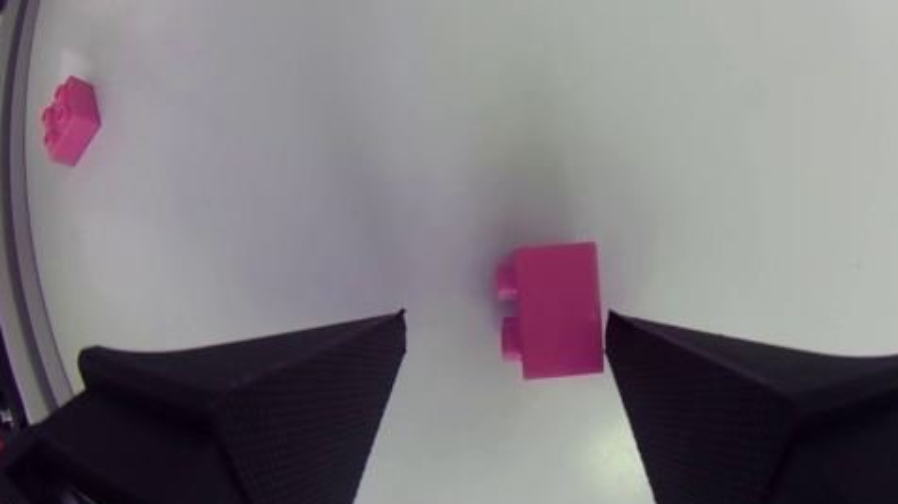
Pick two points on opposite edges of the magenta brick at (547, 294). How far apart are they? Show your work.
Physical size ≈ 3.1 cm
Opposite edges: (543, 246), (555, 376)
Size in the image = √((555 - 543)² + (376 - 246)²) = 131 px
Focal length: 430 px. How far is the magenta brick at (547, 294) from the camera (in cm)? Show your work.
Distance from the camera = focal length × physical size / size in the image = 430 × 3.1 / 131 = 10.2 cm
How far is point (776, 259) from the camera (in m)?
0.129
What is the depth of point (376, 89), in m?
0.133
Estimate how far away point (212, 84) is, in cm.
13.3
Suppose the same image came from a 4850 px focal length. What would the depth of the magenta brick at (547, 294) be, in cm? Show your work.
Distance from the camera = focal length × physical size / size in the image = 4850 × 3.1 / 131 = 114.8 cm
